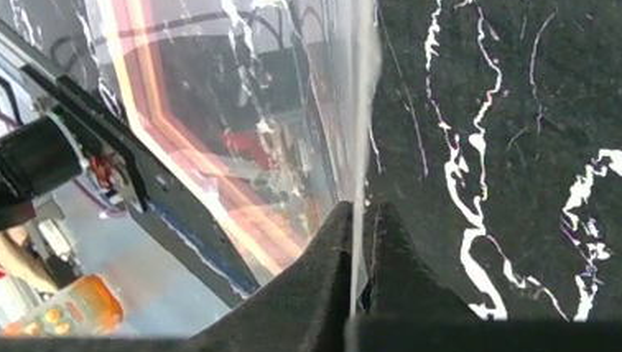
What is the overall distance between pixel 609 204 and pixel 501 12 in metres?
0.07

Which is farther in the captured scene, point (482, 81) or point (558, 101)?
point (482, 81)

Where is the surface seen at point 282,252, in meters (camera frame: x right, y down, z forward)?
(-0.014, 0.042, 0.405)

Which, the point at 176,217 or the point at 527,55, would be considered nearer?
the point at 527,55

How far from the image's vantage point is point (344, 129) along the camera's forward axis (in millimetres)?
299

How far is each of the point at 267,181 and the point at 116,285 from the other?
0.66m

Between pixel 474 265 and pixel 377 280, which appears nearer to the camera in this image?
pixel 377 280

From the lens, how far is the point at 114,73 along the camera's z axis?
0.51 metres

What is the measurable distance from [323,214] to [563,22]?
7.55 inches

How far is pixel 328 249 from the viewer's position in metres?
0.11

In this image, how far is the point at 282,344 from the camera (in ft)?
0.25

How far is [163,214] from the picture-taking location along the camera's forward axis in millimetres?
614

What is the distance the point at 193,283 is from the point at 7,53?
312 millimetres

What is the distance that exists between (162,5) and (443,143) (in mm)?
187

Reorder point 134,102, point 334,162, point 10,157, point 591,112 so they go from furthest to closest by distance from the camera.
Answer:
point 10,157, point 134,102, point 334,162, point 591,112

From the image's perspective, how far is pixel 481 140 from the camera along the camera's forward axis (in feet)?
0.78

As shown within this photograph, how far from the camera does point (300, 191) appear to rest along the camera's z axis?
0.36 metres

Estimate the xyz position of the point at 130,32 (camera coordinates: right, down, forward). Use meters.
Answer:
(-0.099, -0.081, 0.410)

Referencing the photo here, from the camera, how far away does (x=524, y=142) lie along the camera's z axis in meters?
0.22

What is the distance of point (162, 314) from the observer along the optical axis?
85.5cm

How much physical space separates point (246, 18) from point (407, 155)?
97 mm

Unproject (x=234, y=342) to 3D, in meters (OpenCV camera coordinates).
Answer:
(-0.008, 0.017, 0.078)

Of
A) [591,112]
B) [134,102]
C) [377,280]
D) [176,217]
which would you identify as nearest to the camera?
[377,280]
